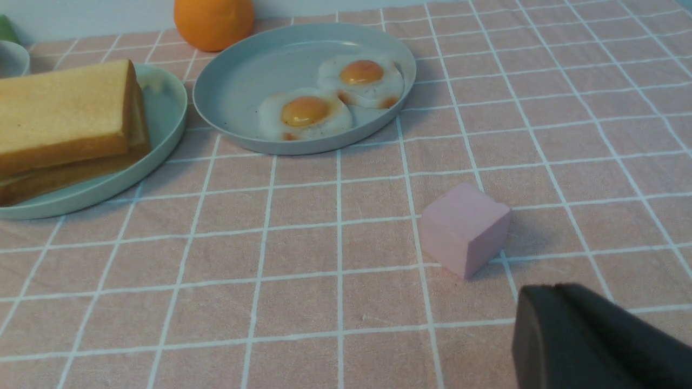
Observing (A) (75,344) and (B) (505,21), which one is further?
(B) (505,21)

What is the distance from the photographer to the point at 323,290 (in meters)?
0.281

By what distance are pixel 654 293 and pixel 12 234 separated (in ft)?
1.311

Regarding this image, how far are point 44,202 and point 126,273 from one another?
0.081 meters

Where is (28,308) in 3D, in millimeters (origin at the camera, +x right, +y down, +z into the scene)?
(-193, 62, 289)

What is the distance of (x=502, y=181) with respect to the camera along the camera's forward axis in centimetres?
33.3

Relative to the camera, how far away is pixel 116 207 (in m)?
0.345

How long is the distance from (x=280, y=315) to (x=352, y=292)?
1.65 inches

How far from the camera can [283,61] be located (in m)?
0.468

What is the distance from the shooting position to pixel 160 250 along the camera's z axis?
314 mm

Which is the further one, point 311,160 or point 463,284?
point 311,160

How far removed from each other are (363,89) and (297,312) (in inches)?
8.42

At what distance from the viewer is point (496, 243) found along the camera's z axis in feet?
0.904

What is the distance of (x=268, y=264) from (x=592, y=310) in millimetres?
226

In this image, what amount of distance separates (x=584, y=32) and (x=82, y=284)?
0.467 meters

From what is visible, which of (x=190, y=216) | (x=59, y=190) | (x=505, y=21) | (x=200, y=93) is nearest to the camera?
(x=190, y=216)

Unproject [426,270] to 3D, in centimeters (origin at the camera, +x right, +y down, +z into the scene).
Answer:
(4.1, 3.9, 28.5)

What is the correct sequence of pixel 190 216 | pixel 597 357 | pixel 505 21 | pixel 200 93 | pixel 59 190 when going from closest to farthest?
pixel 597 357
pixel 190 216
pixel 59 190
pixel 200 93
pixel 505 21

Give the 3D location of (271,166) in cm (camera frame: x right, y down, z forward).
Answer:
(-6.4, -2.7, 36.5)

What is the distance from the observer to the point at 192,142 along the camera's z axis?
39.4cm

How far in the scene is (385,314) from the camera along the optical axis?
26.7cm

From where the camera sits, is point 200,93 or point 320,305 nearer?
point 320,305

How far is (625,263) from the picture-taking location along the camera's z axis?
0.910 feet
